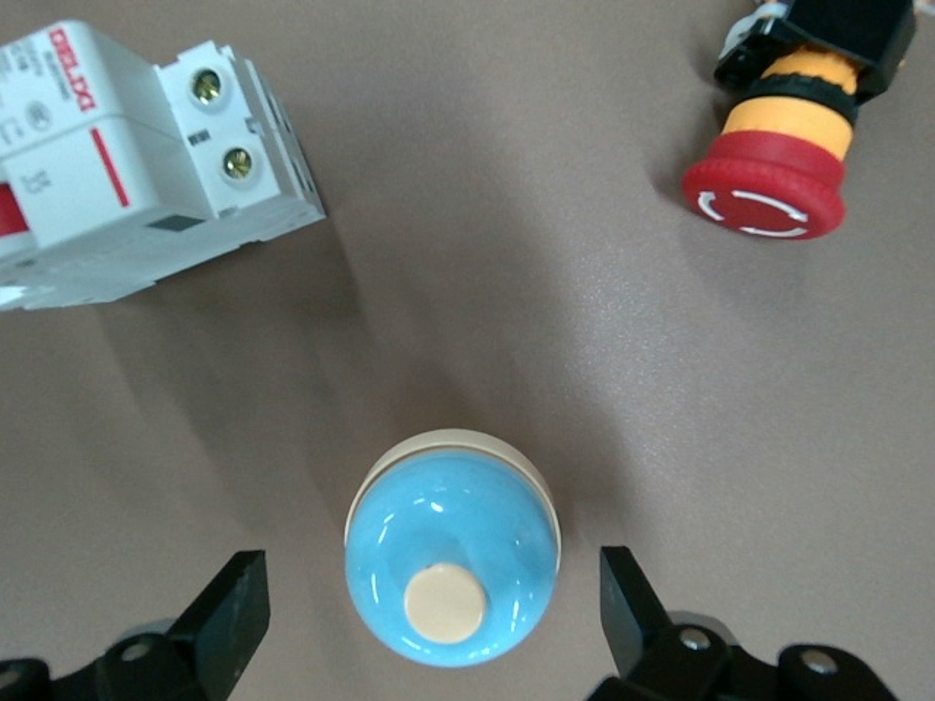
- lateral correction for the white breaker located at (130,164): Left
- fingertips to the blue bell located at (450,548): 3.0 centimetres
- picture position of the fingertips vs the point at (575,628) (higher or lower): Higher
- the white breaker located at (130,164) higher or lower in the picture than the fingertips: Higher
